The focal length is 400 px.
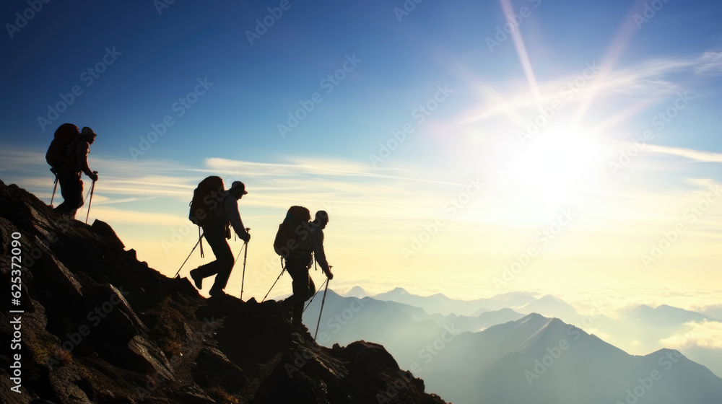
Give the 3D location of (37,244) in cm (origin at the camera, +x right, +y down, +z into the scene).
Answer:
(-868, 115, 1066)

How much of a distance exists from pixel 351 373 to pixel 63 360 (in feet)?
32.3

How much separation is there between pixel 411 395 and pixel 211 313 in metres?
8.41

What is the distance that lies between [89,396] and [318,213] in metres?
9.10

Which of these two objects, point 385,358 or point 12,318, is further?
point 385,358

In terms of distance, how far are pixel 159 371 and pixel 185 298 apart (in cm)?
541

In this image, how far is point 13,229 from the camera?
35.7 ft

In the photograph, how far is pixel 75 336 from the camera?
31.1 ft

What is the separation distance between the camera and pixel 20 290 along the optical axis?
28.3ft

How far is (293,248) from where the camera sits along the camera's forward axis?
15031 mm

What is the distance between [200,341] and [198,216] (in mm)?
4221

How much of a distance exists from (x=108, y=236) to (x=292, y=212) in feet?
24.7

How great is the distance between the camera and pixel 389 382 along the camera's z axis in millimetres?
15516

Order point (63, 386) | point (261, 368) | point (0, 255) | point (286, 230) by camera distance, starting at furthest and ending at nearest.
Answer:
point (286, 230) > point (261, 368) > point (0, 255) > point (63, 386)

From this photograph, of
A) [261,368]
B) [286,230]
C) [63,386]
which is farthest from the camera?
[286,230]

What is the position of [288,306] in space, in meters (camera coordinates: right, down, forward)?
(-2.89, 4.18, 15.83)

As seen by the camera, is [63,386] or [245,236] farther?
[245,236]

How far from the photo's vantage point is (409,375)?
17.7 metres

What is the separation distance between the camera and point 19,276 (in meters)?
8.98

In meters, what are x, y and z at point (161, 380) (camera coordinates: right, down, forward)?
(-5.12, 4.58, 10.20)

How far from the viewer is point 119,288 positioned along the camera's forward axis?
44.1 feet

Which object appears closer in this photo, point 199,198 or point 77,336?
point 77,336

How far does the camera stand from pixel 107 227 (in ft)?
53.4
